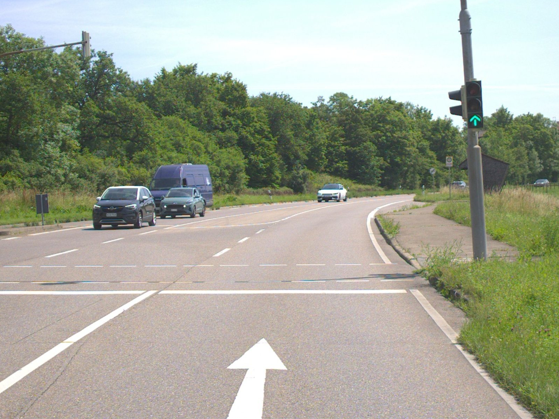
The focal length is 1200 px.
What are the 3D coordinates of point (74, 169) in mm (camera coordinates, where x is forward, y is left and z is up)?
(78685, 13404, 2624)

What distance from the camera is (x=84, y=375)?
9.67 meters

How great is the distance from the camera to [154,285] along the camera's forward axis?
1822 centimetres

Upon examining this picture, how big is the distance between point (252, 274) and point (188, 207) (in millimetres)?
37639

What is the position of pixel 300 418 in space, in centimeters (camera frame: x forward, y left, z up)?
(792, -14, -137)

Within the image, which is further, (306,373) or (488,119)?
(488,119)

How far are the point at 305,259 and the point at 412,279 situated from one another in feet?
18.4

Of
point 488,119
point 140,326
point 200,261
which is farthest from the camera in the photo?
point 200,261

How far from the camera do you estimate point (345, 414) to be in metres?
7.96

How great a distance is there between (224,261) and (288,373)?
14.1 m

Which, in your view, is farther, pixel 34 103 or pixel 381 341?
pixel 34 103

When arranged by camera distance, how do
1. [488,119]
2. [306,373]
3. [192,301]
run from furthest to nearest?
[488,119] > [192,301] > [306,373]

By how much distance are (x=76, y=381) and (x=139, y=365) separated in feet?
2.64

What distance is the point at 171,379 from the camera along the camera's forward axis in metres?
9.49

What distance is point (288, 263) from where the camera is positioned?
76.0ft

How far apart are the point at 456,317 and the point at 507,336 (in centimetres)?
311

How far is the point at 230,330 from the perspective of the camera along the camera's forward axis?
41.2 ft

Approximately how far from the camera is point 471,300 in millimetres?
14579

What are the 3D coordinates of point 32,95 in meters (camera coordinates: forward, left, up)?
(74.98, 15.38, 7.06)

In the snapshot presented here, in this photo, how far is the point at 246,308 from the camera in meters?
14.7

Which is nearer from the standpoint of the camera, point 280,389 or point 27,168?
point 280,389

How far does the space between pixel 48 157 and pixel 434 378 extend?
70.6 meters

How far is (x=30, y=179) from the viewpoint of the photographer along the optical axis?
239 feet
